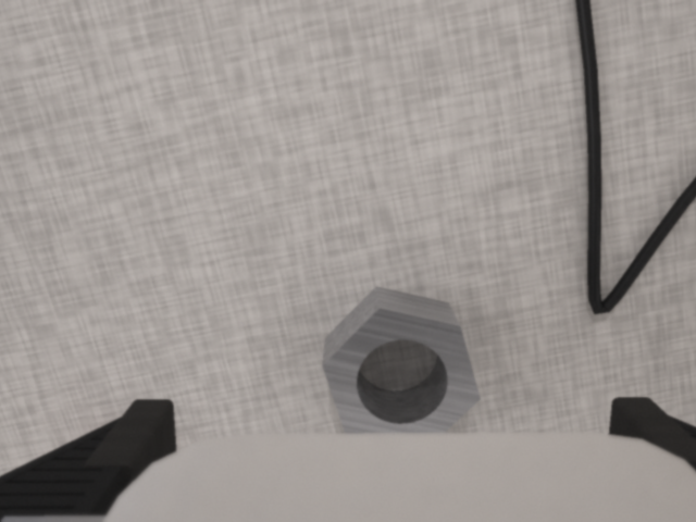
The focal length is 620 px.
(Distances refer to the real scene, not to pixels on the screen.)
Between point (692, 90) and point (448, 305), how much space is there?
8.9 centimetres

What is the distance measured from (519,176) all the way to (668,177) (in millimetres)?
43

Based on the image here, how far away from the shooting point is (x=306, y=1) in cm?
16.4

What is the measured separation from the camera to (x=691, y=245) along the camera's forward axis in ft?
0.592

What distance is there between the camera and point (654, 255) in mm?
181

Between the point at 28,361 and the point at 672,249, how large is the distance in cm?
19.4

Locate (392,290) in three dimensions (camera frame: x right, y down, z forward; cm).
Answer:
(1.3, 0.9, 18.2)

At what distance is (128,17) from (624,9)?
0.430 feet

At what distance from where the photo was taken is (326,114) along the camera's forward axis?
171mm

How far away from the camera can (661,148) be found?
17.3cm

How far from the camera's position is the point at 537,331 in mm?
187

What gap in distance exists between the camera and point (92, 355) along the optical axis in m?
0.189

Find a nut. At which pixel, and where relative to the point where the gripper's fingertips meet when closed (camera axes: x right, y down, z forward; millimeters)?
[413, 402], offset (8, 0, 29)

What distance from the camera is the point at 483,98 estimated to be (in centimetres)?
17.0

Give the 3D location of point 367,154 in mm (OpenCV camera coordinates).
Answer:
(5, -30, 174)
